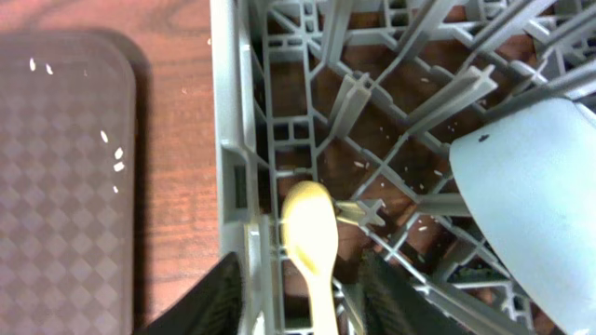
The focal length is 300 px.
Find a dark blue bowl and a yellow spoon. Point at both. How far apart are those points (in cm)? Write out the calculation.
Dark blue bowl: pixel (539, 194), depth ≈ 11.1 cm
Yellow spoon: pixel (312, 232), depth ≈ 16.8 cm
Difference across the image ≈ 8.5 cm
Depth difference = 16.8 - 11.1 = 5.7 cm
Distance = sqrt(difference across the image^2 + depth difference^2) = sqrt(8.5^2 + 5.7^2) = 10.2 cm
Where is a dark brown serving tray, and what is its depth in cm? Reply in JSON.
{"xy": [56, 167], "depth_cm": 21.6}
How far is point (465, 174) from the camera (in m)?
0.132
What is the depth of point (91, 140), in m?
0.218
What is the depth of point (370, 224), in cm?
20.5
